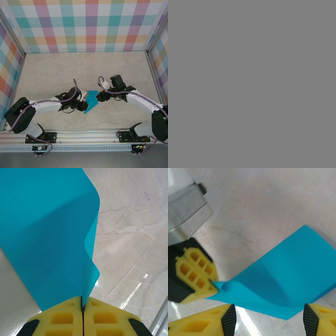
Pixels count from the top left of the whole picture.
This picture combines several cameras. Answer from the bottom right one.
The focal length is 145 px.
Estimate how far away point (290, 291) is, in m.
0.191
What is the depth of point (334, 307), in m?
0.173
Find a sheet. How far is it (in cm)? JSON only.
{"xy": [298, 267], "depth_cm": 19.7}
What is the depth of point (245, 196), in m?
0.271
